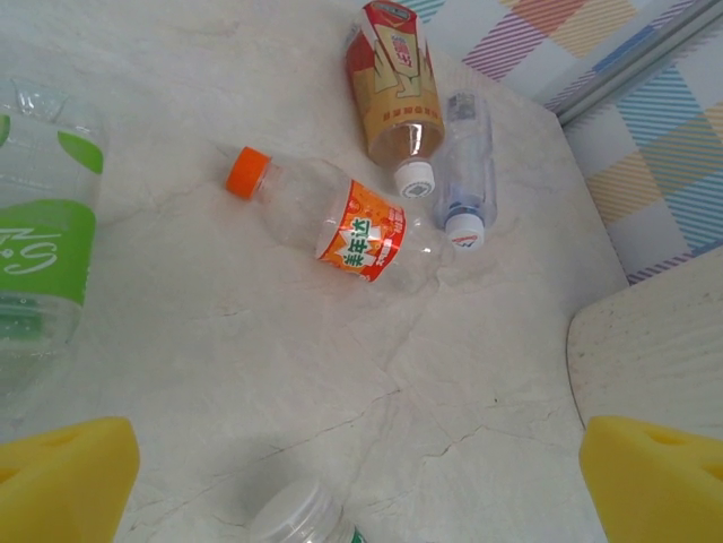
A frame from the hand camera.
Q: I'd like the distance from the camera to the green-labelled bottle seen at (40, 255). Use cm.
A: 15.7 cm
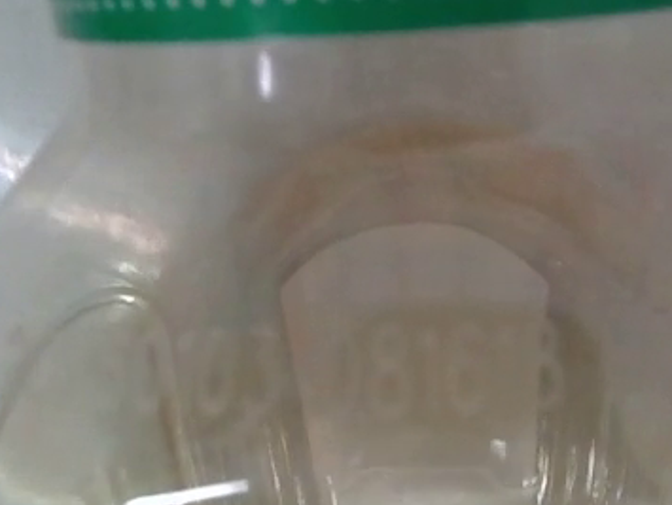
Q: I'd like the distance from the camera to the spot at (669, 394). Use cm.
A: 8.4 cm
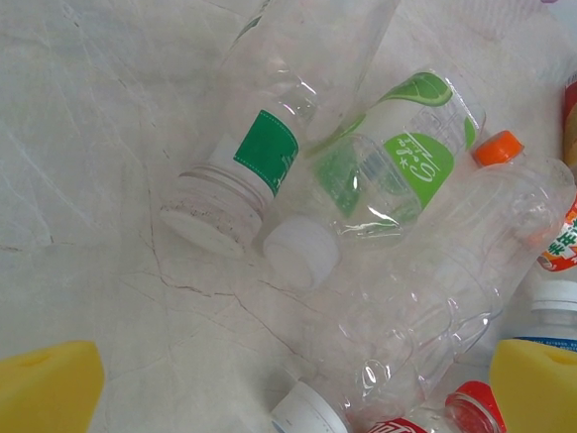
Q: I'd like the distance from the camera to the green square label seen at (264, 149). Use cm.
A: 16.0 cm
